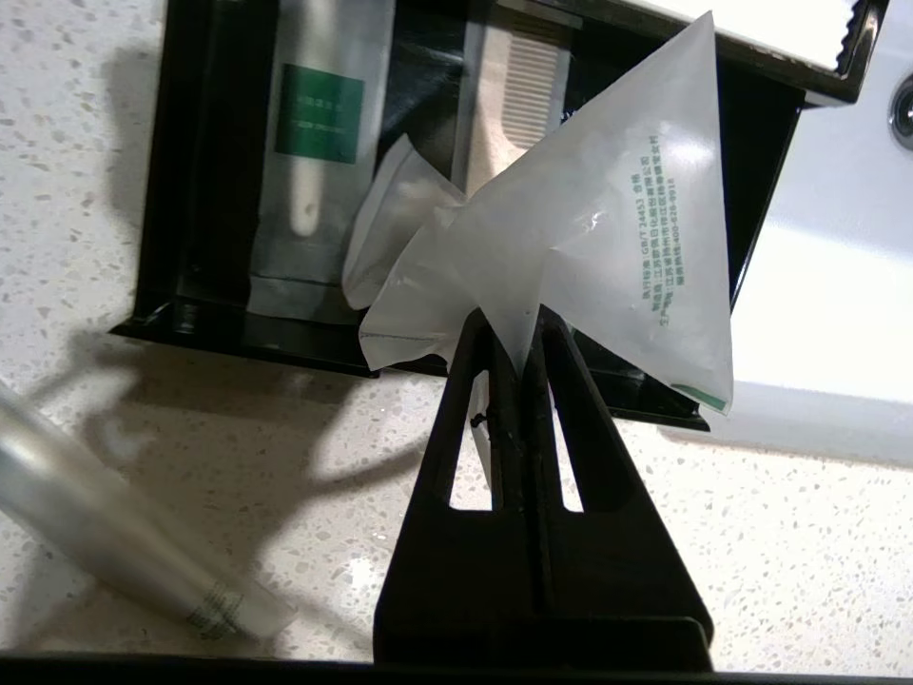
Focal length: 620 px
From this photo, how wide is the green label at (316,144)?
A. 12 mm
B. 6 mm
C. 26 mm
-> C. 26 mm
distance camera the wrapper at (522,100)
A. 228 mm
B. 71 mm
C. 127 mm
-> A. 228 mm
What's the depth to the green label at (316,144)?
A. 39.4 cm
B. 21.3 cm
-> B. 21.3 cm
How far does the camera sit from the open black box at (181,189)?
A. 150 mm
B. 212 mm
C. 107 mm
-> B. 212 mm
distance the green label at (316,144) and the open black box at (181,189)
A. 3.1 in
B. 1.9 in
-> B. 1.9 in
